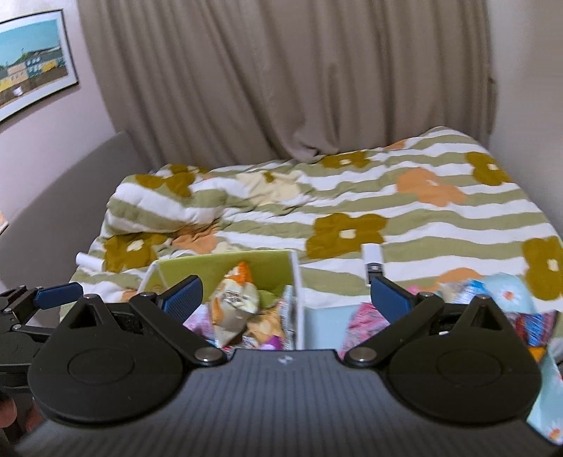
how far past the spot at pixel (324, 247) is the spot at pixel (89, 211), depth-wise
[millimetres] Roughly is fine. Don't use digits.
Two hundred forty-nine millimetres
How far from the camera would you say the spot at pixel (158, 121) is? [millimetres] Roughly is fine. Don't use digits.
One thousand one hundred seventy-five millimetres
Give me the range from the camera to the spot at pixel (251, 101). [millimetres] Roughly is fine. Don't use digits.
One thousand one hundred fifty-three millimetres
Which is nearer to us in this shot, the spot at pixel (384, 336) or the spot at pixel (128, 35)?
The spot at pixel (384, 336)
Say the depth of the spot at pixel (132, 262). [millimetres] Roughly is fine. Don't use digits.
Seven hundred seventy-seven millimetres
Could you tell me how far apart the spot at pixel (158, 121) and the spot at pixel (132, 262) really are? [millimetres] Roughly is fine. Don't use digits.
Seven hundred eighty millimetres
The spot at pixel (89, 211) from the spot at pixel (324, 247), distance? [millimetres] Roughly is fine. Don't use digits.
One thousand one hundred twenty millimetres
